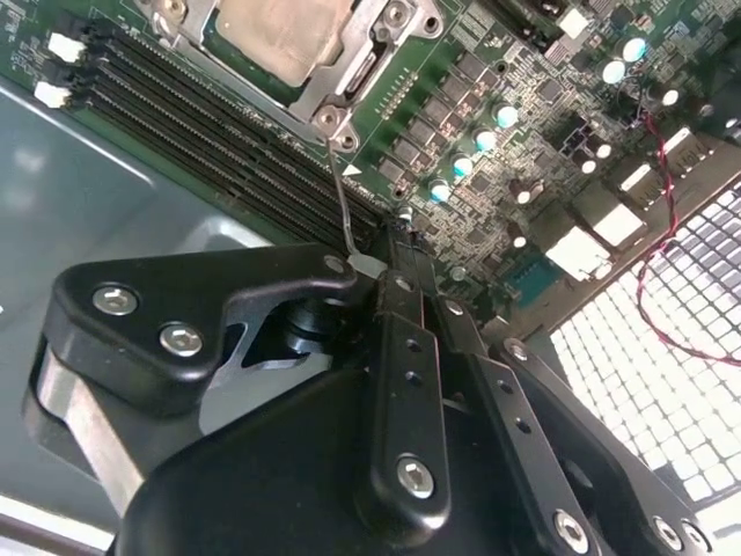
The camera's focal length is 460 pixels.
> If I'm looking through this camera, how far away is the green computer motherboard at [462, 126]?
19.2 cm
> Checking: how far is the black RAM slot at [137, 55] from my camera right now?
18.1 cm
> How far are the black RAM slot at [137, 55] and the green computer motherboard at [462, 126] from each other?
13.4 cm
